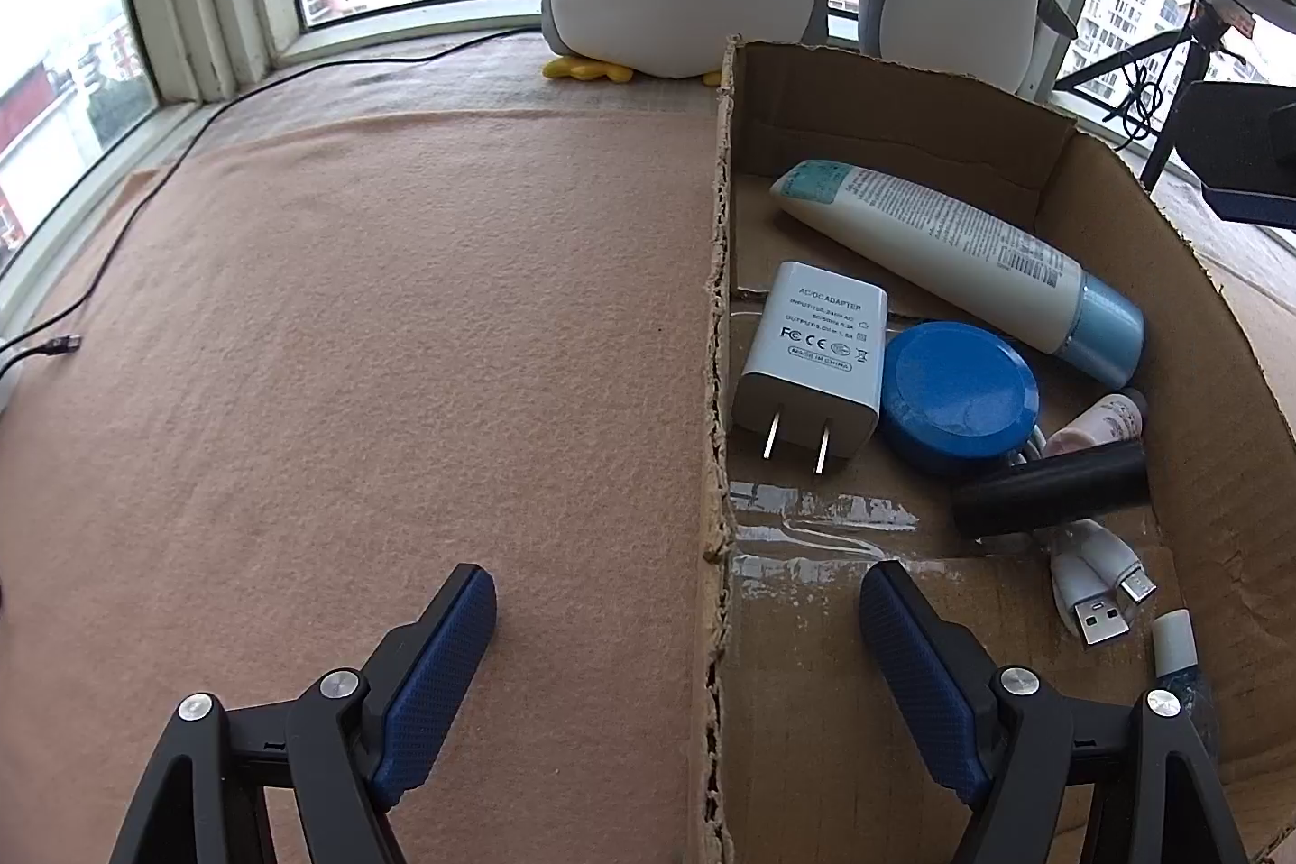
Depth-wise, of the blue cap seen at (959, 396) and the cardboard box, the nearer is the cardboard box.
Side to side, the width of the white power adapter seen at (809, 388) is about 33 mm.
